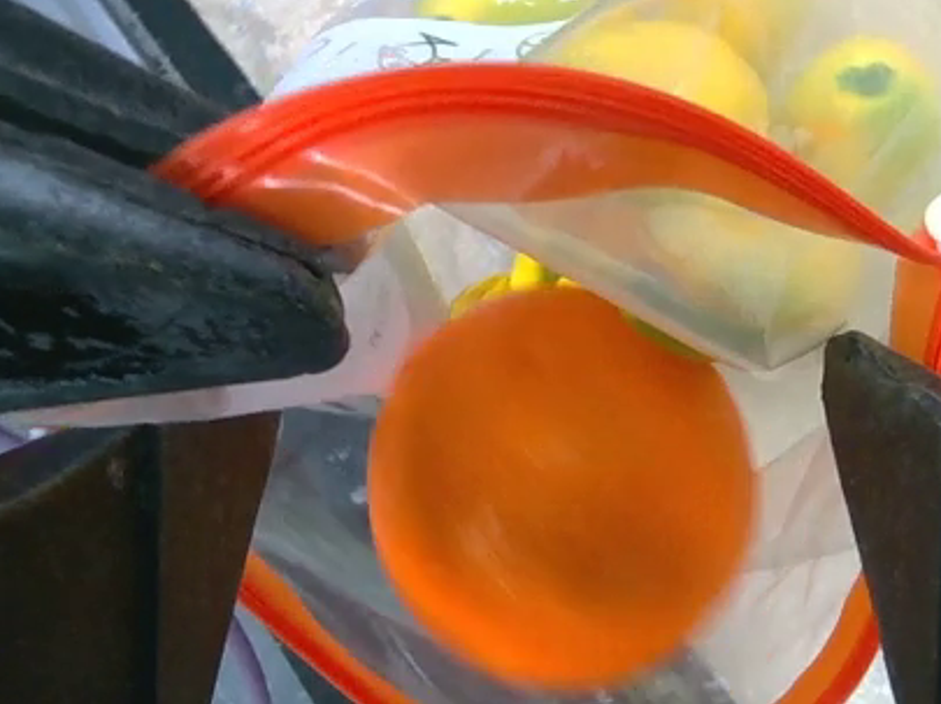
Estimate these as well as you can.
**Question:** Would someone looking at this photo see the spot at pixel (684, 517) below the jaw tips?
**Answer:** yes

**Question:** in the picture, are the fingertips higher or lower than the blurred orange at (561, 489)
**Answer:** higher

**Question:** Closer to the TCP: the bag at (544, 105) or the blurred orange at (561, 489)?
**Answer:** the blurred orange

